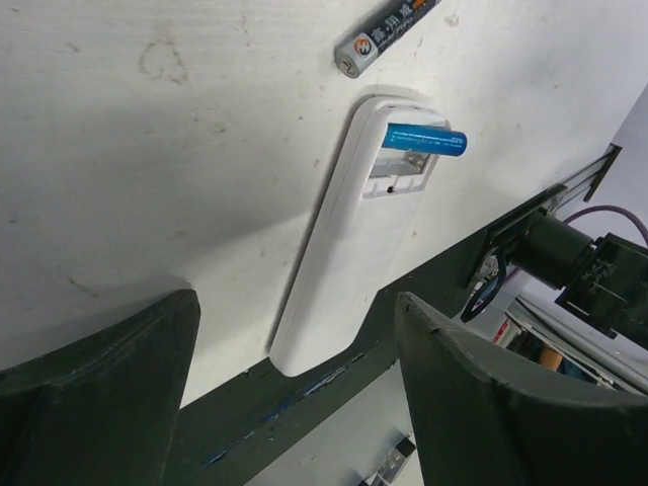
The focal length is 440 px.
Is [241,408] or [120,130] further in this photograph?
[241,408]

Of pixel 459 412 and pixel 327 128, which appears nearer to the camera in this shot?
pixel 459 412

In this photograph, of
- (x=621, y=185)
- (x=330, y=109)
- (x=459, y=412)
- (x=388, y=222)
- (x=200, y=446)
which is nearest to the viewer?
(x=459, y=412)

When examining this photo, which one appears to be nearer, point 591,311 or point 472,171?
point 472,171

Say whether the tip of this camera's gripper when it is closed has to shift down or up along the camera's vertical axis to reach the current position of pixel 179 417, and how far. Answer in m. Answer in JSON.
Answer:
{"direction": "down", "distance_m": 0.058}

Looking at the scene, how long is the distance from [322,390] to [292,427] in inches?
1.37

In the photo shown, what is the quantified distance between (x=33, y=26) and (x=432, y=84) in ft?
0.496

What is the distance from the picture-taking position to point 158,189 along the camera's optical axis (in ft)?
0.384

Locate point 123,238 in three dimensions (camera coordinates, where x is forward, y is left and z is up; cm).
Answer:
(11.7, 5.5, 0.1)

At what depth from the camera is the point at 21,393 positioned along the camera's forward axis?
0.198 feet

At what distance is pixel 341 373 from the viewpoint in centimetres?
30.6

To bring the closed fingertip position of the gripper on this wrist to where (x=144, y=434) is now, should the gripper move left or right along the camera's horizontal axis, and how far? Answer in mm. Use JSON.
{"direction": "left", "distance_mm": 32}

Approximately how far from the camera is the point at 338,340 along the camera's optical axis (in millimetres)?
224

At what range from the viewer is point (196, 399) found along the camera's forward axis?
19.1cm

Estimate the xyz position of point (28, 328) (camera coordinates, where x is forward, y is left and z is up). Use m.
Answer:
(0.110, 0.077, -0.022)

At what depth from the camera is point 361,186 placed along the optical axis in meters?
0.164

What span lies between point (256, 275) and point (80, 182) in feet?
0.273

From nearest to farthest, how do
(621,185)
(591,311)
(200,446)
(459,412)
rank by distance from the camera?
(459,412) < (200,446) < (591,311) < (621,185)

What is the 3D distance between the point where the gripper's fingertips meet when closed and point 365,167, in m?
0.054

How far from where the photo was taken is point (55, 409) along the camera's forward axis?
6.6 centimetres

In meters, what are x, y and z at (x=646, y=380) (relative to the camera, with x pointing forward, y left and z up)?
(0.635, -0.462, -0.197)

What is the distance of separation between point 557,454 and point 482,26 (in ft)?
0.613

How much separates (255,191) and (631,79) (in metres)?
0.494

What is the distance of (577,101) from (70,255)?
390 millimetres

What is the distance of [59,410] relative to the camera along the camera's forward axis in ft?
0.218

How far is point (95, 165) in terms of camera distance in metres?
0.100

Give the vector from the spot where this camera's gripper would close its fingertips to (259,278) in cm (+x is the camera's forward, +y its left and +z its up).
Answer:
(2.6, 1.6, 0.4)
